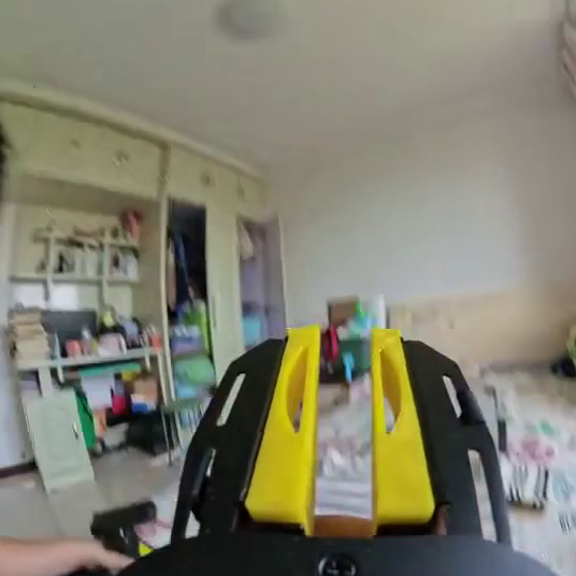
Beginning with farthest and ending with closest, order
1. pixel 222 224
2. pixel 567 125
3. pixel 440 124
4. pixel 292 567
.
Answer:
1. pixel 222 224
2. pixel 440 124
3. pixel 567 125
4. pixel 292 567

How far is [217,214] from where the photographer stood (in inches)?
154.32

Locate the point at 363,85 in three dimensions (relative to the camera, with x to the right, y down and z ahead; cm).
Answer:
(67.3, -211.0, 274.4)

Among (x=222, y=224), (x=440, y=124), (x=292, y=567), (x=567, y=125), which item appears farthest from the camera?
(x=222, y=224)

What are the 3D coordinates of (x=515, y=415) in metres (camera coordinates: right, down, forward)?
(1.168, 0.631, 1.182)

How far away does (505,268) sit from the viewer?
2425 mm

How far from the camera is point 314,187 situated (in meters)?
3.960

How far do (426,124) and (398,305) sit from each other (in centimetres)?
214.9

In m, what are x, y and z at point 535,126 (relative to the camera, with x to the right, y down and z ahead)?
(2.411, -1.824, 2.257)

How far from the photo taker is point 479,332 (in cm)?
251.5

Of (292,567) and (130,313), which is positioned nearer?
(292,567)

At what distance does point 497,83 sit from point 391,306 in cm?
271.1

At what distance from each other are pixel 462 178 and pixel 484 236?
677mm

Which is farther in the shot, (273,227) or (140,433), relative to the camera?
(273,227)

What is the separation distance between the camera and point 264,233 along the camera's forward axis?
447.1 centimetres

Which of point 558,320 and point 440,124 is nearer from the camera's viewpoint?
point 558,320

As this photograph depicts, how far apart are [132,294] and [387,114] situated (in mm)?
3676

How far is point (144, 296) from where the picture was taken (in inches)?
135.55

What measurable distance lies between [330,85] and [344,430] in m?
3.117

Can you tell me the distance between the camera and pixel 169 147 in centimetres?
344.7

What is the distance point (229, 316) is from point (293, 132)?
7.862 ft

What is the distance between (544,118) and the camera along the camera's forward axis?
2.192 m

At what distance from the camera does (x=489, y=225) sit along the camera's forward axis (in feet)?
8.382
